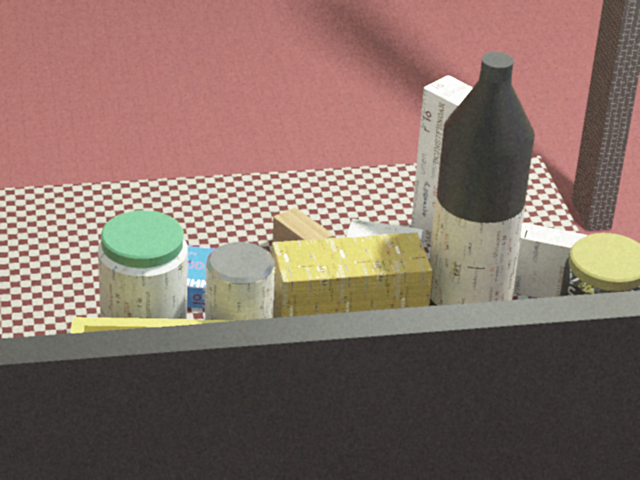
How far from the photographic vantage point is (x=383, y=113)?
3321 mm

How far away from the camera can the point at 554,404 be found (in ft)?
2.919

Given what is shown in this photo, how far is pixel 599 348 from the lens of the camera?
2.862ft

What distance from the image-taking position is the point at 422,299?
5.575ft

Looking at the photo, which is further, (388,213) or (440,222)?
(388,213)

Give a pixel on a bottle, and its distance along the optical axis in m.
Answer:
(481, 191), 1.633 m

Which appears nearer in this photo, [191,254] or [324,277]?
[324,277]

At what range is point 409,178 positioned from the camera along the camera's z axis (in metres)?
1.993

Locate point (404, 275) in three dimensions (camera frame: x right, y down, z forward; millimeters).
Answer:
(83, 35, 1677)

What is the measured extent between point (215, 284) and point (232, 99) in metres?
1.741

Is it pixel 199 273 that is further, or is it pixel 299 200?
pixel 299 200

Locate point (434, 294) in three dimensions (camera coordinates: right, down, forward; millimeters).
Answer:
(116, 55, 1733)

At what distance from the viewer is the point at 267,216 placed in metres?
1.918

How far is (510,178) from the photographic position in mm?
1630

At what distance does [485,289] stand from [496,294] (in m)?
0.016

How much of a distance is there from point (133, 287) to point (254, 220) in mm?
307

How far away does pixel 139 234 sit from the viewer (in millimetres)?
1641

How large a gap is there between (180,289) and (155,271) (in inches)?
1.73
